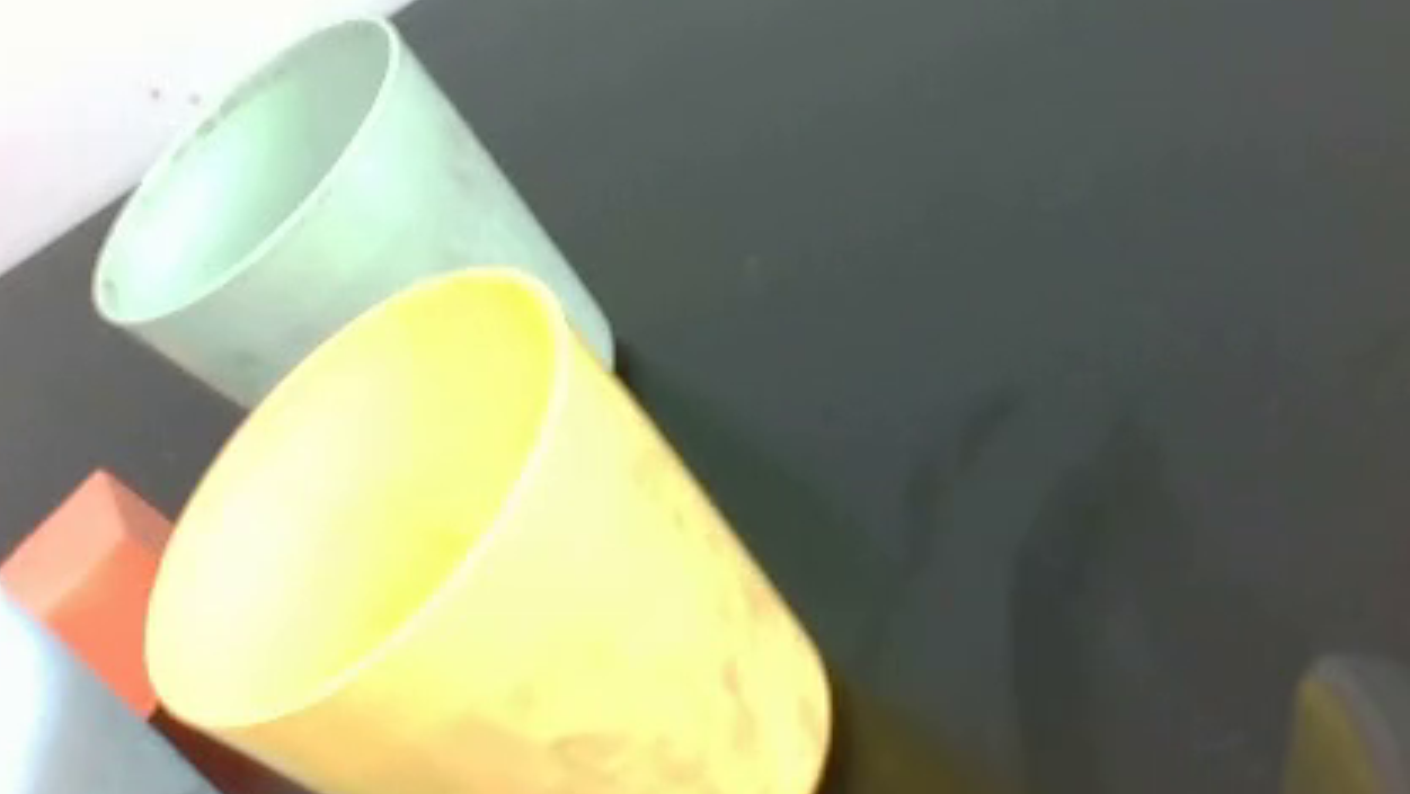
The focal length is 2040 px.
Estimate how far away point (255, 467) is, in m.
0.319
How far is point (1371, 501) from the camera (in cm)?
29.0
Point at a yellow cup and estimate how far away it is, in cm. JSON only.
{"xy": [451, 596], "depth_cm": 25.5}
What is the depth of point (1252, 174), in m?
0.345
